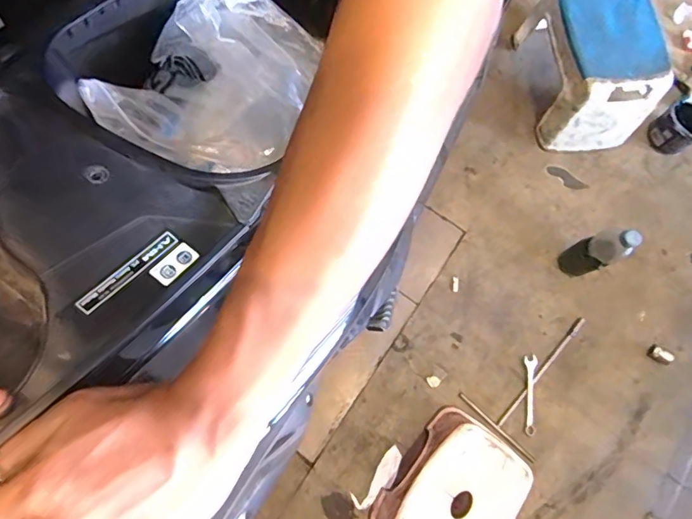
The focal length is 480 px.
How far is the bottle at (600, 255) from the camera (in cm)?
101.1
